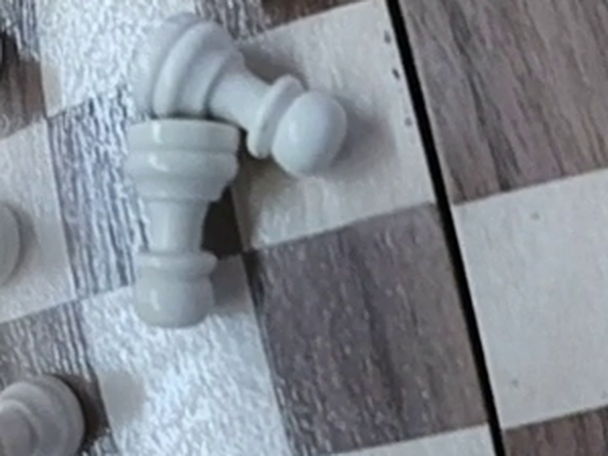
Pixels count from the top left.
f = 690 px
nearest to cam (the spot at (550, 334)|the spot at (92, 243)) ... spot at (550, 334)
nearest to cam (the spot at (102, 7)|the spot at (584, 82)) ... spot at (584, 82)
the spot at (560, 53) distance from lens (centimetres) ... 8.7
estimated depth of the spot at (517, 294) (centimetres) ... 8.7
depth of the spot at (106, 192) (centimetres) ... 10.5
